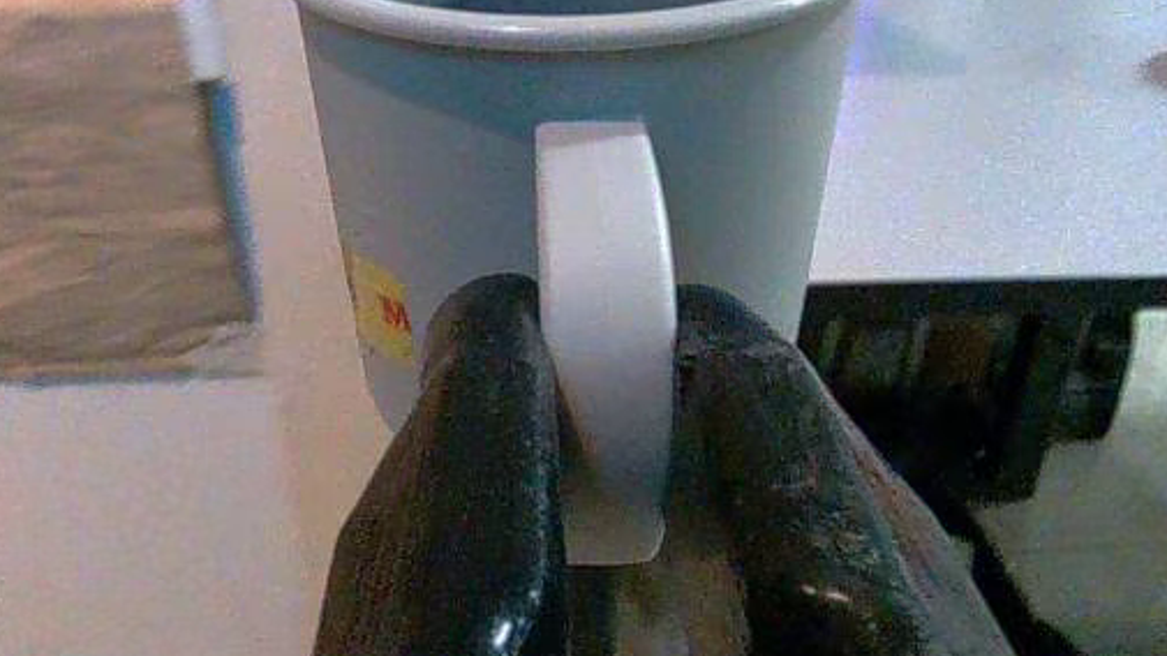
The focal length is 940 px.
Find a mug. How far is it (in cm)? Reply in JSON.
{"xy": [576, 63], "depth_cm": 9.6}
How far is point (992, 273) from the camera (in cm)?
31.4
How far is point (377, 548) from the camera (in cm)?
6.2
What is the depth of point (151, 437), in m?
0.485
